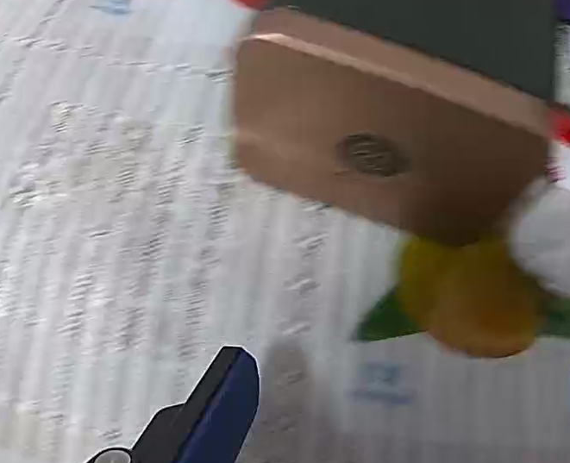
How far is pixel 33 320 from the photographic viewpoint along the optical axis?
141 mm

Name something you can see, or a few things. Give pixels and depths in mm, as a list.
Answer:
- fruit-print sheet [38, 135]: 166 mm

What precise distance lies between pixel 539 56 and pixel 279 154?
0.244ft

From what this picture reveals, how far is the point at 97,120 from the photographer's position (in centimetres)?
17.1

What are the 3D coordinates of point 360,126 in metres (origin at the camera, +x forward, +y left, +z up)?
(0.125, -0.018, 0.025)

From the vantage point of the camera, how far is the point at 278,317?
147 millimetres

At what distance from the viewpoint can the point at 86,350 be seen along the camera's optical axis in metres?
0.14

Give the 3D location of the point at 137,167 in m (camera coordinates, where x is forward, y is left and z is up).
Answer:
(0.164, 0.048, 0.020)

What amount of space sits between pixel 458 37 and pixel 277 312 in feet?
0.29

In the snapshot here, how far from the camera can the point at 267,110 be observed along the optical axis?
0.13 meters

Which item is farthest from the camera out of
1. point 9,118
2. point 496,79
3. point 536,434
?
point 9,118

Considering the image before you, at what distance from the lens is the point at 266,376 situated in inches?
5.50

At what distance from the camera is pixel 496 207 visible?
0.447 feet

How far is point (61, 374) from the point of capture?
0.14m

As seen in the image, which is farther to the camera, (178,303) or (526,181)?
(178,303)

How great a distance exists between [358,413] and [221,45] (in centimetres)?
13.5

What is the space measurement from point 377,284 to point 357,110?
56 mm

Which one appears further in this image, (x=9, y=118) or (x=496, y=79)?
(x=9, y=118)
